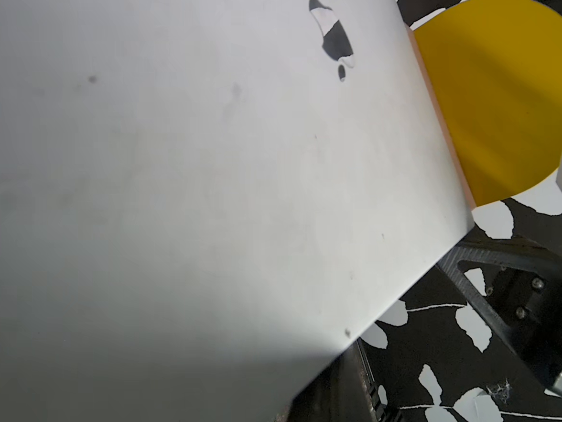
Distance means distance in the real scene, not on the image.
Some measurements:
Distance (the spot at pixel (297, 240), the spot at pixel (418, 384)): 87 centimeters.
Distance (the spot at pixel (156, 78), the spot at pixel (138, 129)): 1 centimeter.
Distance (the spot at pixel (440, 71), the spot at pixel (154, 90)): 35 centimeters.
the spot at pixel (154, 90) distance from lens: 6 centimeters.
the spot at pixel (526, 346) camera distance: 18 centimeters.
